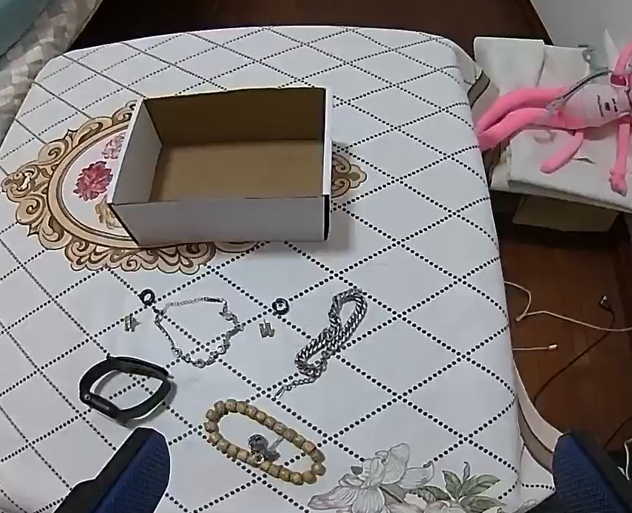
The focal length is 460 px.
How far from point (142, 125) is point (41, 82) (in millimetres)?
278

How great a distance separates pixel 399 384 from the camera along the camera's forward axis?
0.34m

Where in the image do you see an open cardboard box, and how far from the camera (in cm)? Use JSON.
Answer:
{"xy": [223, 183], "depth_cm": 42.6}

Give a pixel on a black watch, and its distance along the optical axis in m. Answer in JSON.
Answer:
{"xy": [125, 388], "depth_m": 0.345}

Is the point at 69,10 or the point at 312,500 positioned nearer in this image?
the point at 312,500

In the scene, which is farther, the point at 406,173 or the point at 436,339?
the point at 406,173

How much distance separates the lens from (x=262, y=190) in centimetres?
42.1

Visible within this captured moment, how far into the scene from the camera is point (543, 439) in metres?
0.37

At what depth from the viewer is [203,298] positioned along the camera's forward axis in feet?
1.24

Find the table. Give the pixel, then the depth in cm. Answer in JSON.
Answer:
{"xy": [425, 211], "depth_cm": 41.2}

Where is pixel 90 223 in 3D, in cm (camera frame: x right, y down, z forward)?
(-22.3, -3.6, 41.5)

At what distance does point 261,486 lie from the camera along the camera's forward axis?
0.31 metres

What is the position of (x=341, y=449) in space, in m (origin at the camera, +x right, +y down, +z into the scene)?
(0.018, 0.145, 0.324)

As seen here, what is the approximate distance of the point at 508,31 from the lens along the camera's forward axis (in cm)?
123.9

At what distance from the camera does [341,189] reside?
0.42 metres

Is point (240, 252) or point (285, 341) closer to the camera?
point (285, 341)

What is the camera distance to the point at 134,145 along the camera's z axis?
0.38m

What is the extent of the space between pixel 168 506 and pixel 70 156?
0.38 m

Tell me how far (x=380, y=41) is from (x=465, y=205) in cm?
25.4

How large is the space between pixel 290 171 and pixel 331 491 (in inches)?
11.20
